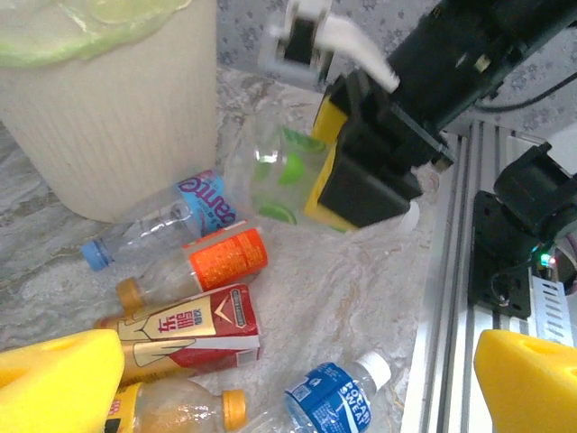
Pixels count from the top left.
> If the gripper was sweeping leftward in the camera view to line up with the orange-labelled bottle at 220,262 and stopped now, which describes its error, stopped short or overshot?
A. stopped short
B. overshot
A
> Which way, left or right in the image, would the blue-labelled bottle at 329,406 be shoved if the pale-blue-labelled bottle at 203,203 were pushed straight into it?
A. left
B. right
B
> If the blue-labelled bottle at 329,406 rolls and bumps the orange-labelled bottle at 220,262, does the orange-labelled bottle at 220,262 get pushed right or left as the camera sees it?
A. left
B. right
A
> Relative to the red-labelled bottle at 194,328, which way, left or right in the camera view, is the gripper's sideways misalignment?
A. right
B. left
A
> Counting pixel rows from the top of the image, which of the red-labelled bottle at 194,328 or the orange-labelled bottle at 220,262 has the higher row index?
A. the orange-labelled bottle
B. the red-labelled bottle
B
